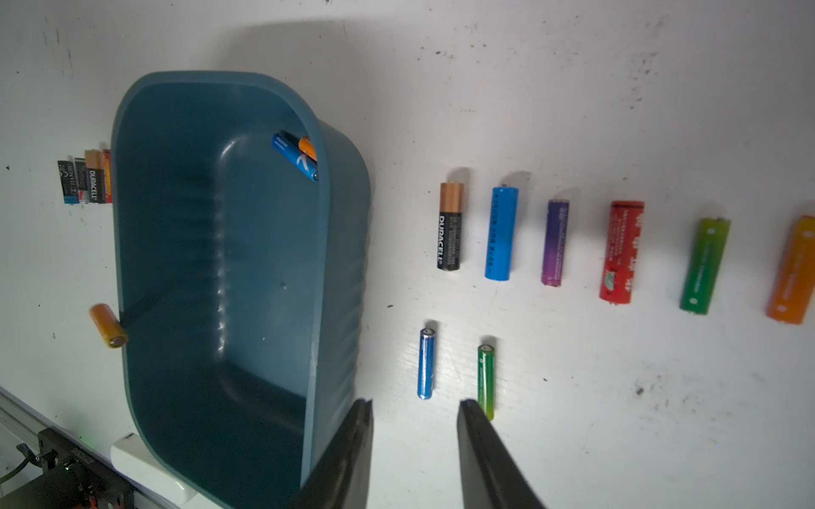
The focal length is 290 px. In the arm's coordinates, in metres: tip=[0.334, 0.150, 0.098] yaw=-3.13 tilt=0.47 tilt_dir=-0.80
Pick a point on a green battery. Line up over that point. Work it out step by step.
Green battery: at (714, 228)
Spot straight below the gripper: (457, 320)
Gap right in the image ≈ 0.116 m
Gap up in the image ≈ 0.058 m
Image right, in the arm's axes = (cos(yaw), sin(yaw)) = (cos(-3.13), sin(-3.13)) = (-1.000, -0.012)
Image up, in the arm's axes = (-sin(yaw), cos(yaw)) = (0.012, -1.000)
Move = gap right × image right + gap up × image up = 0.116 × (-1.000, -0.012) + 0.058 × (0.012, -1.000) = (-0.115, -0.059) m
Goal = tip + move = (0.334, 0.150) + (-0.115, -0.059) = (0.219, 0.091) m
Distance to move = √((-0.115)² + (-0.059)²) = 0.129 m
Lined up before moving (within 0.02 m)? 0.129 ≥ 0.02, so no
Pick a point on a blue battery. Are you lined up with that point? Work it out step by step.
Blue battery: at (505, 195)
Spot straight below the gripper: (457, 320)
Gap right in the image ≈ 0.026 m
Gap up in the image ≈ 0.073 m
Image right, in the arm's axes = (cos(yaw), sin(yaw)) = (cos(-3.13), sin(-3.13)) = (-1.000, -0.012)
Image up, in the arm's axes = (-sin(yaw), cos(yaw)) = (0.012, -1.000)
Move = gap right × image right + gap up × image up = 0.026 × (-1.000, -0.012) + 0.073 × (0.012, -1.000) = (-0.025, -0.073) m
Goal = tip + move = (0.334, 0.150) + (-0.025, -0.073) = (0.309, 0.077) m
Distance to move = √((-0.025)² + (-0.073)²) = 0.077 m
Lined up (within 0.02 m)? 0.077 ≥ 0.02, so no
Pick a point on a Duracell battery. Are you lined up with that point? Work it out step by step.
Duracell battery: at (448, 253)
Spot straight below the gripper: (457, 320)
Gap right in the image ≈ -0.005 m
Gap up in the image ≈ 0.042 m
Image right, in the arm's axes = (cos(yaw), sin(yaw)) = (cos(-3.13), sin(-3.13)) = (-1.000, -0.012)
Image up, in the arm's axes = (-sin(yaw), cos(yaw)) = (0.012, -1.000)
Move = gap right × image right + gap up × image up = -0.005 × (-1.000, -0.012) + 0.042 × (0.012, -1.000) = (0.006, -0.042) m
Goal = tip + move = (0.334, 0.150) + (0.006, -0.042) = (0.340, 0.108) m
Distance to move = √(0.006² + (-0.042)²) = 0.042 m
Lined up (within 0.02 m)? 0.042 ≥ 0.02, so no
